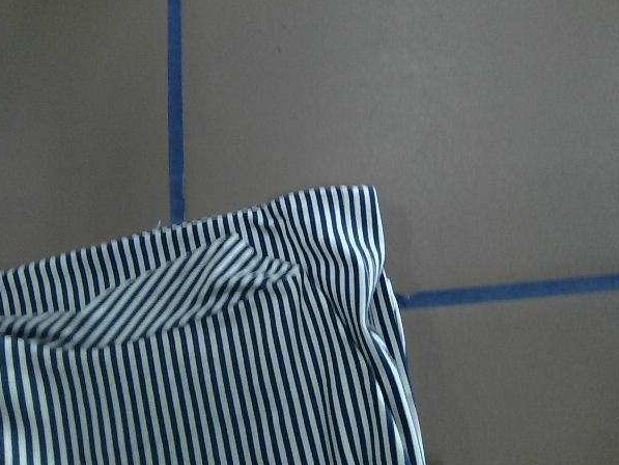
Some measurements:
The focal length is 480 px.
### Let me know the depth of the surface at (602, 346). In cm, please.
26.5 centimetres.

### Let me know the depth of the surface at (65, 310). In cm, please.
26.4 centimetres.

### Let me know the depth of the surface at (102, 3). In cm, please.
34.0 centimetres.

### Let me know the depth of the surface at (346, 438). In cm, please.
24.1 centimetres.

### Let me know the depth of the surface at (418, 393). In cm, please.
25.8 centimetres.

